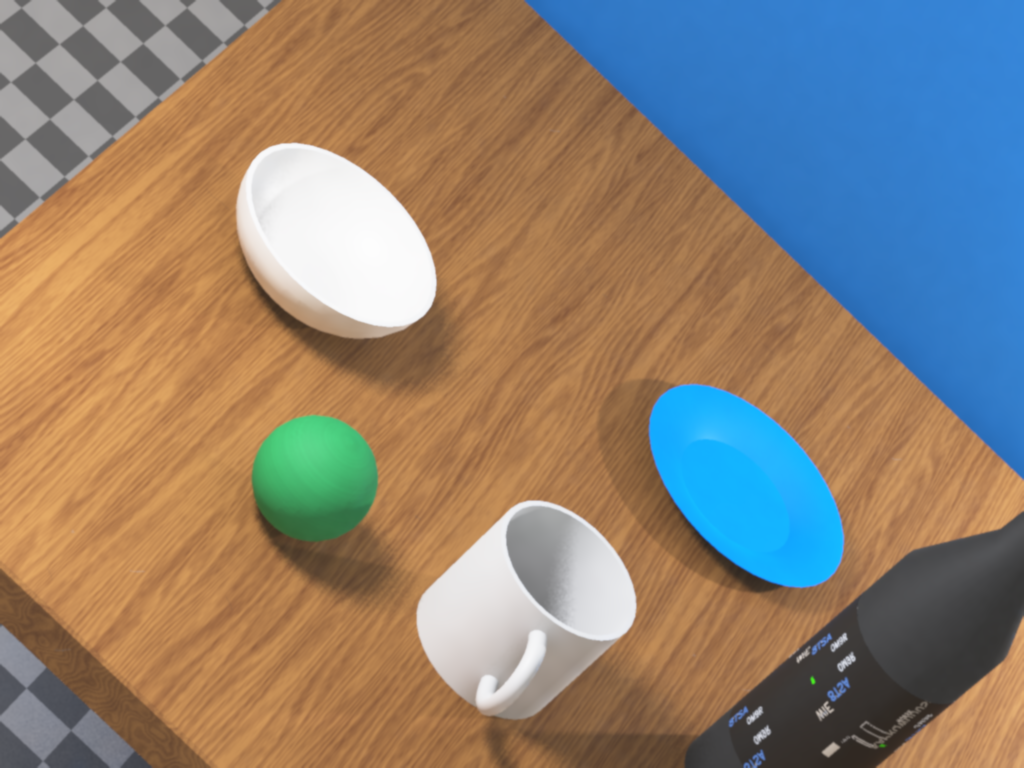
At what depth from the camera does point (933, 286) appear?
104.30 inches

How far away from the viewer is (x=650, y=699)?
2.263m

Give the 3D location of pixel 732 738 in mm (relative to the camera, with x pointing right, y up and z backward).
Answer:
(120, -193, -2216)

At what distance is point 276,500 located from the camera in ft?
6.951

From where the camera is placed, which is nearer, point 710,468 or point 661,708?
point 661,708

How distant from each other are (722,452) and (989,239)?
0.282 meters

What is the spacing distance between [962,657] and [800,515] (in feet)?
1.105

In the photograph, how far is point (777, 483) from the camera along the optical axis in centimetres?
246.5

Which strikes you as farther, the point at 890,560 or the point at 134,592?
the point at 890,560

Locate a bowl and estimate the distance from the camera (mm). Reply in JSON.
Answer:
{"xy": [332, 244], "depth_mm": 2330}

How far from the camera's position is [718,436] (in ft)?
8.058

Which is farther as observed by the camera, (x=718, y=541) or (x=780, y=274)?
(x=780, y=274)

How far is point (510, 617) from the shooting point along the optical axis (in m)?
2.129

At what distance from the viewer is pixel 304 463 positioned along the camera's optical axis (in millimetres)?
2112

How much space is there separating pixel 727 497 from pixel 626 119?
1.039ft

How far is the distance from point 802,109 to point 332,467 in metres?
0.628

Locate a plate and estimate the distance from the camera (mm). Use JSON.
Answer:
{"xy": [746, 485], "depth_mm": 2445}

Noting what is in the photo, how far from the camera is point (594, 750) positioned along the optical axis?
7.233 feet

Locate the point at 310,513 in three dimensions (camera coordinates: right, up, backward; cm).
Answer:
(-10.5, -6.7, -211.6)
